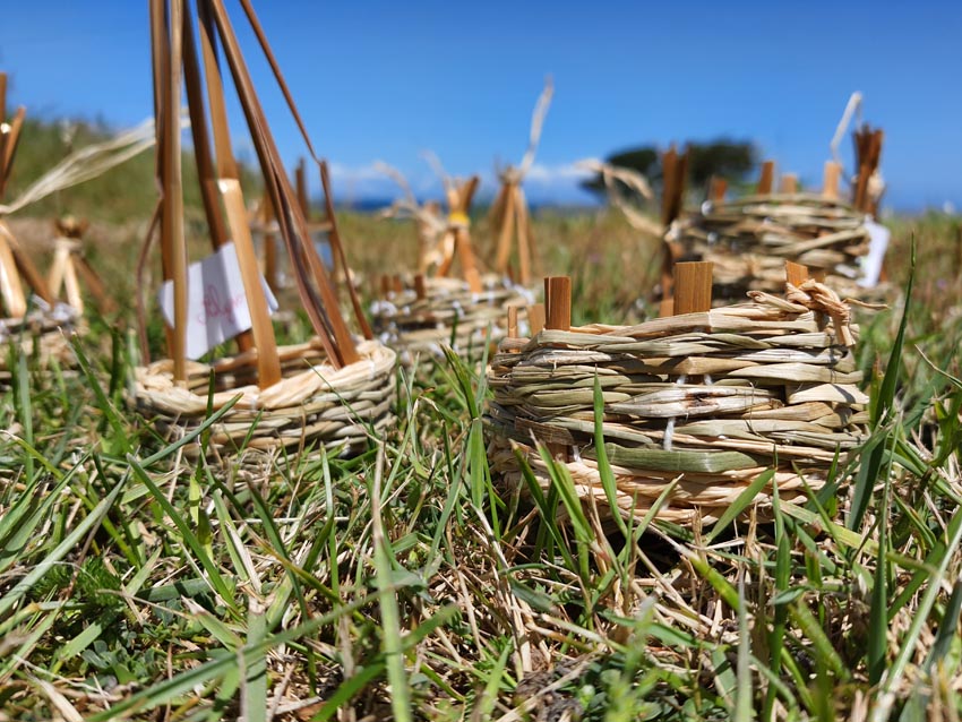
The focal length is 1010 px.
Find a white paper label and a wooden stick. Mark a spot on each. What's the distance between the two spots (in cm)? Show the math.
White paper label: pixel (213, 301), depth ≈ 36.8 cm
Wooden stick: pixel (252, 286), depth ≈ 34.1 cm
Difference in the image plane ≈ 2.1 cm
Depth difference = 36.8 − 34.1 = 2.7 cm
Distance = √(difference in the image plane² + depth difference²) = √(2.1² + 2.7²) = 3.4 cm
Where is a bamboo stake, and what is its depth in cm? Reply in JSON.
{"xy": [204, 155], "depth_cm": 37.1}
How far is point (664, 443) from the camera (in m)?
0.264
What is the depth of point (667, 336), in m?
0.268
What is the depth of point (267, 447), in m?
0.332
